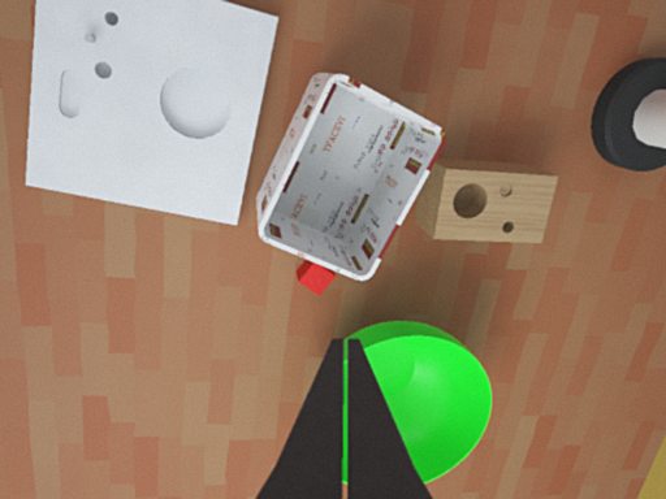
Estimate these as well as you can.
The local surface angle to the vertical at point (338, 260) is 0 deg.
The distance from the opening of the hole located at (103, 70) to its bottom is 0.008 metres.
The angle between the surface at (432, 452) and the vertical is 13 deg.
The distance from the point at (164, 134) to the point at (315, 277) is 0.155 metres.
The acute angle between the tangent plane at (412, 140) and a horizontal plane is 90 deg.
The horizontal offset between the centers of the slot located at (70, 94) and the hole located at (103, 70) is 0.027 metres.
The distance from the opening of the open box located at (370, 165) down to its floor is 0.076 metres.
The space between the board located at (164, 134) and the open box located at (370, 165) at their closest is 0.011 metres.
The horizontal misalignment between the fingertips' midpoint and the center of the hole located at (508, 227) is 0.175 metres.
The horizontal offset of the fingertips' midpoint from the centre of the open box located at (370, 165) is 0.040 metres.
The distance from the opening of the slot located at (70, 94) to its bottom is 0.004 metres.
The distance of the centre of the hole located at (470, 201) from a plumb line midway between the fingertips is 0.138 metres.
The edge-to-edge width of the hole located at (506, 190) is 0.011 metres.
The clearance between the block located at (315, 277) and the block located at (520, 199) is 0.079 metres.
